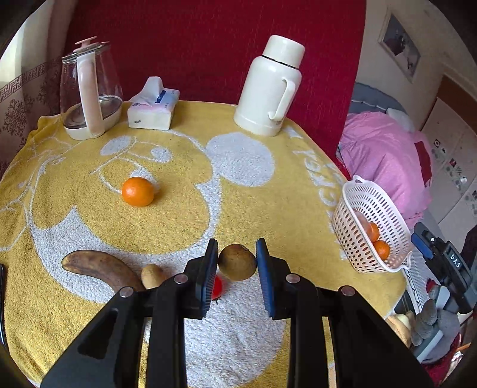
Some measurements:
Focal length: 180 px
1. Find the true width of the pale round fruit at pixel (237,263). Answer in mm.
26
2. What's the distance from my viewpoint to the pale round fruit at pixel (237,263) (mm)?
109
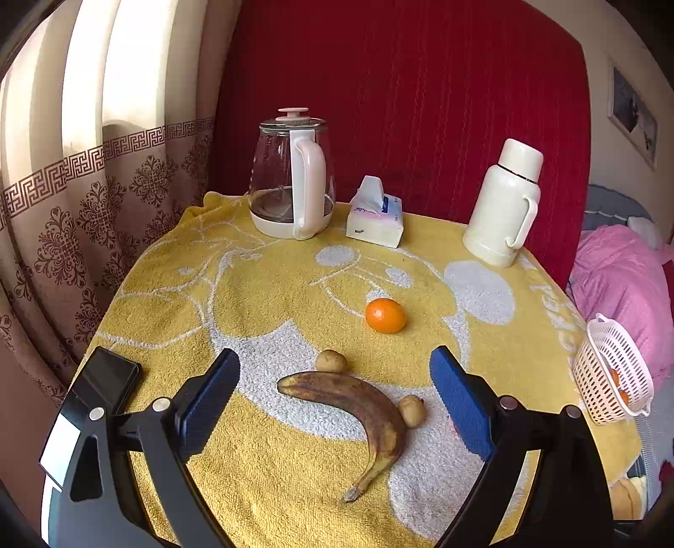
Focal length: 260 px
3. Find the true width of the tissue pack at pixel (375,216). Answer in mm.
92
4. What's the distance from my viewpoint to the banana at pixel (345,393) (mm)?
194
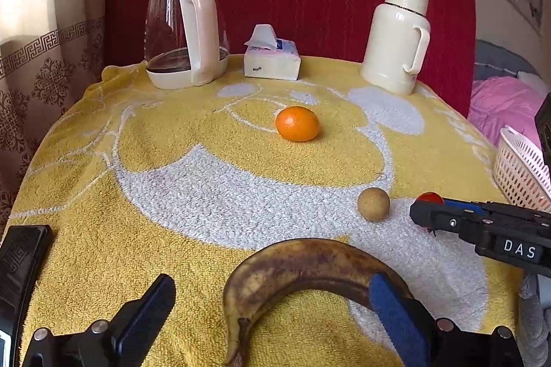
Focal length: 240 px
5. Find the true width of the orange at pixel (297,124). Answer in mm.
45
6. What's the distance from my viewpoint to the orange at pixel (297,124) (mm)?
231
